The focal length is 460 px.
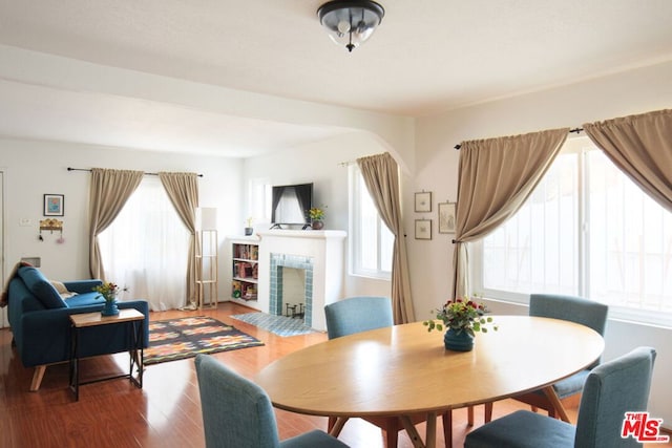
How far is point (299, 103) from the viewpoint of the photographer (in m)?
4.00

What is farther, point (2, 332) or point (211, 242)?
point (211, 242)

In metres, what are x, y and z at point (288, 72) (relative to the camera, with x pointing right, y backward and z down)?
(-0.34, -3.27, -1.07)

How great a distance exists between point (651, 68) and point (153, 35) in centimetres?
318

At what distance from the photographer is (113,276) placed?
22.7 feet

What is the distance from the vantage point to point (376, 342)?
7.97ft

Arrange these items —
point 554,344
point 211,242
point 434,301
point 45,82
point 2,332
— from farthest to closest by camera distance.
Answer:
point 211,242
point 2,332
point 434,301
point 45,82
point 554,344

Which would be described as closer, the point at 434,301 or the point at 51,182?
the point at 434,301

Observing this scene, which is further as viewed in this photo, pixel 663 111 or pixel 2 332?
pixel 2 332

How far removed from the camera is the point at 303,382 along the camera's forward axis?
1809 millimetres

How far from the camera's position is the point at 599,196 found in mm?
3438

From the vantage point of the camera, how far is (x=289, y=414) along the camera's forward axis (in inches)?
132

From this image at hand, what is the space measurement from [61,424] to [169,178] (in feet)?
15.4

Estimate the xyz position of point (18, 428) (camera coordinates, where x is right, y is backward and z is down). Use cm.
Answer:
(-216, -313, 139)

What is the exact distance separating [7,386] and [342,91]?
12.4ft

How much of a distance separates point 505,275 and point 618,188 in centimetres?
115

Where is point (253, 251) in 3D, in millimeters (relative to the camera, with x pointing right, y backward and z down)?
(-1327, -7418, 439)

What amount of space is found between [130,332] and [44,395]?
31.3 inches

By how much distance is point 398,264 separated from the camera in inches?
190

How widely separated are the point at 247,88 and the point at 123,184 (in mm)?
4157

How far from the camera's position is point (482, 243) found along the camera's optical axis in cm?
421

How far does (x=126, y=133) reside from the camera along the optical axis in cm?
580

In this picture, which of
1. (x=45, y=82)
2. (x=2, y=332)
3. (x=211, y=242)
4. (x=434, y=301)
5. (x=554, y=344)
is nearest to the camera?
(x=554, y=344)
